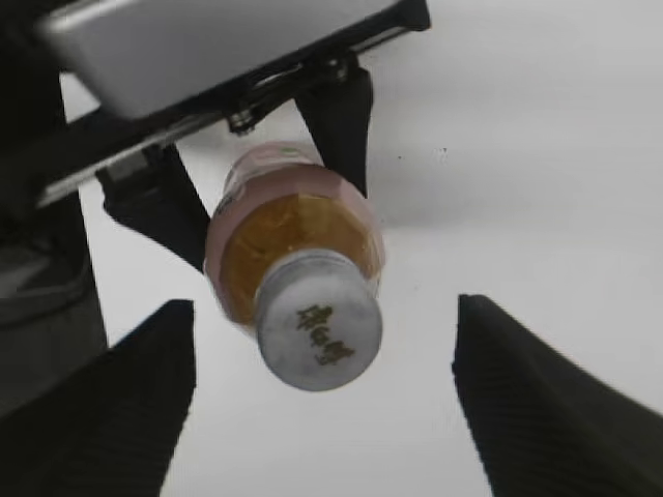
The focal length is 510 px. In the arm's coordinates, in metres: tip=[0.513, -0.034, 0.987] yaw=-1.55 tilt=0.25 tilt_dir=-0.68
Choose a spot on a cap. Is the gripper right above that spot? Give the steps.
Cap: pixel (319, 320)
Where the gripper would land: (329, 336)
Gap right in the image: about -0.003 m
Gap up in the image: about 0.007 m
Image right, in the arm's axes = (cos(yaw), sin(yaw)) = (cos(-1.55), sin(-1.55)) = (0.021, -1.000)
Image up, in the arm's axes = (-sin(yaw), cos(yaw)) = (1.000, 0.021)
Move = gap right * image right + gap up * image up = -0.003 * (0.021, -1.000) + 0.007 * (1.000, 0.021) = (0.007, 0.003) m
New position = tip + move = (0.513, -0.034) + (0.007, 0.003) = (0.520, -0.031) m
Distance to move = sqrt(0.007^2 + 0.003^2) = 0.008 m
Lined up (within 0.02 m)? 0.008 < 0.02, so yes
